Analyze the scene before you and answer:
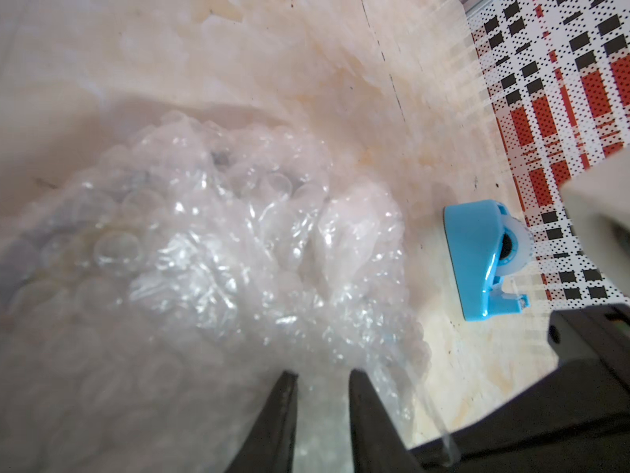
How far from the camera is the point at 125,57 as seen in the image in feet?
0.303

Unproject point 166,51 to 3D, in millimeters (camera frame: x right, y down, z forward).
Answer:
(-57, -67, 102)

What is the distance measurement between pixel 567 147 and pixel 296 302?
637mm

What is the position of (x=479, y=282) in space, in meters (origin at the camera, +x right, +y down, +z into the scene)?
(0.142, 0.037, 0.227)

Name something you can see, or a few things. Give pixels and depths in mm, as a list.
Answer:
- blue tape dispenser [469, 261]: 231 mm

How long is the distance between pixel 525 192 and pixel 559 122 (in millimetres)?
127

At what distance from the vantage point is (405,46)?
251 mm

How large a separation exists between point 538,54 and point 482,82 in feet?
0.549

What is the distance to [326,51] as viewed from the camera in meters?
0.169

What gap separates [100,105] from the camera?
0.279 ft

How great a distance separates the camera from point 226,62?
0.390 ft

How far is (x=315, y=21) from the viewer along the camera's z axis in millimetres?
167

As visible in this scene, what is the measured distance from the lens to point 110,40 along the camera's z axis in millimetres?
90

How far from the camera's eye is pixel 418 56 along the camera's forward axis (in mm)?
268

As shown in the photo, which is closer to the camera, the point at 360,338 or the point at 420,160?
the point at 360,338

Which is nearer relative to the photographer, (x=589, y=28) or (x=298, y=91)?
(x=298, y=91)

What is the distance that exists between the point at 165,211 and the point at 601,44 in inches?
27.36

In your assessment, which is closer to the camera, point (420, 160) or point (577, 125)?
point (420, 160)
